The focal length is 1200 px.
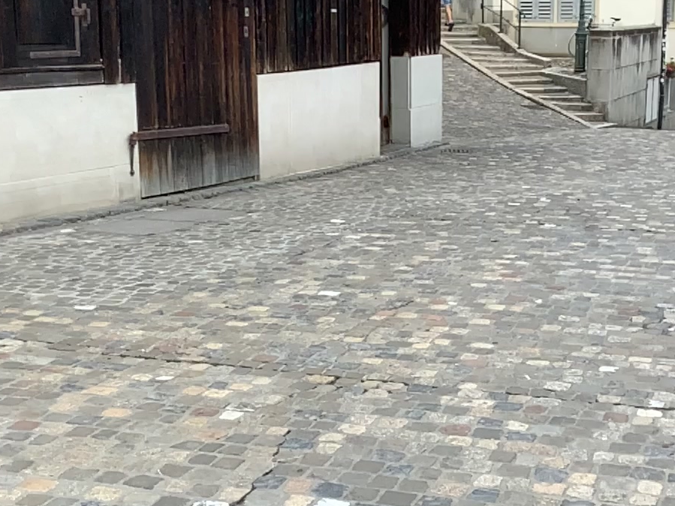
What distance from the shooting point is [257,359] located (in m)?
4.75

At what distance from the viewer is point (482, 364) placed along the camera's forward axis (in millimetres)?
4574

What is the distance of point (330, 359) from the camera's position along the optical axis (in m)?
4.70

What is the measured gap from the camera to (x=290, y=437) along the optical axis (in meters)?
3.85

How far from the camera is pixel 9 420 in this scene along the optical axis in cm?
409

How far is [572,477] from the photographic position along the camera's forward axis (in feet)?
11.3

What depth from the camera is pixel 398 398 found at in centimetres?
420
